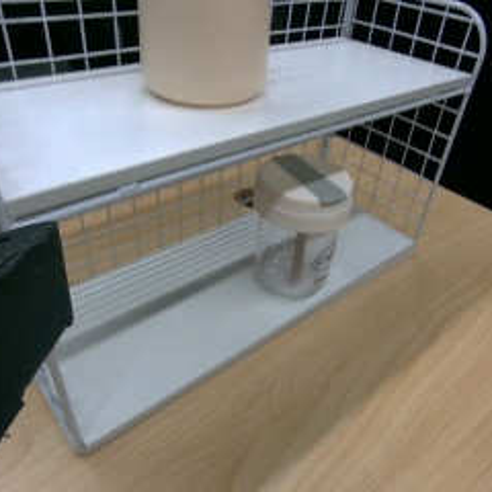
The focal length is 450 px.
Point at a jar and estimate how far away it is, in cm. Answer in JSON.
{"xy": [302, 189], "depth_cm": 34.8}
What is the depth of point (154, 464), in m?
0.30
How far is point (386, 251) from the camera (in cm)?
48.7
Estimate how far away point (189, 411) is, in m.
0.33
